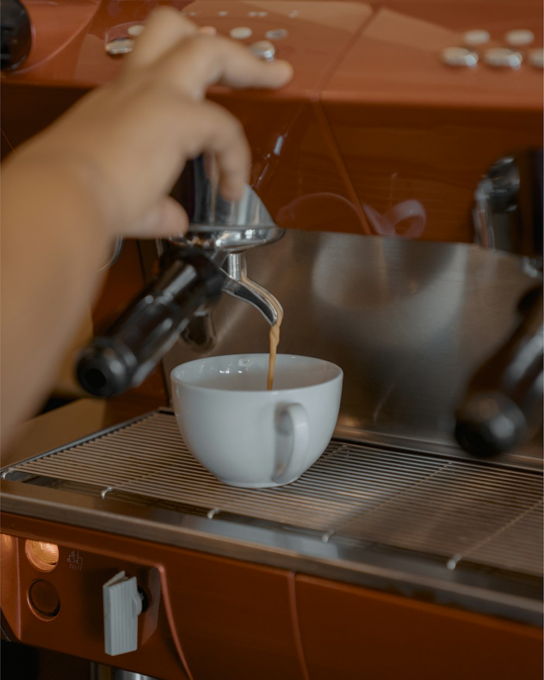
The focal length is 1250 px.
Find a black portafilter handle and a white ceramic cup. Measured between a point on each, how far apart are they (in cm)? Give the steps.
Black portafilter handle: at (151, 322), depth: about 60.9 cm
White ceramic cup: at (256, 415), depth: about 66.9 cm
Offset in the image plane: about 7.0 cm
Depth offset = 66.9 - 60.9 = 6.0 cm
Total distance = sqrt(offset in the image plane^2 + depth offset^2) = sqrt(7.0^2 + 6.0^2) = 9.2 cm
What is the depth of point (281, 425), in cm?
66.9
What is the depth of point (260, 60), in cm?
59.4
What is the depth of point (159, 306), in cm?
61.7
